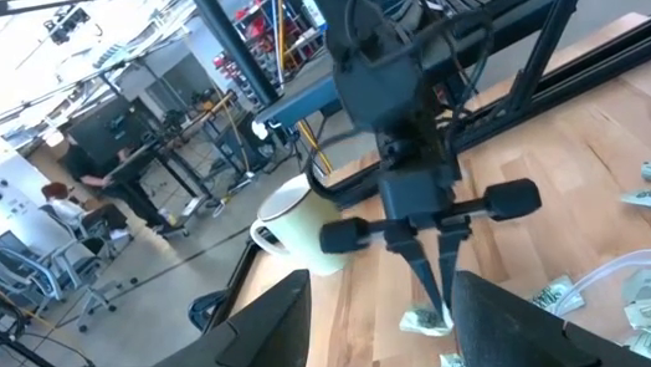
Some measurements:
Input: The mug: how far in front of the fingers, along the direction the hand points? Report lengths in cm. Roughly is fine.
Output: 37 cm.
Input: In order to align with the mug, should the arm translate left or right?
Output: Left.
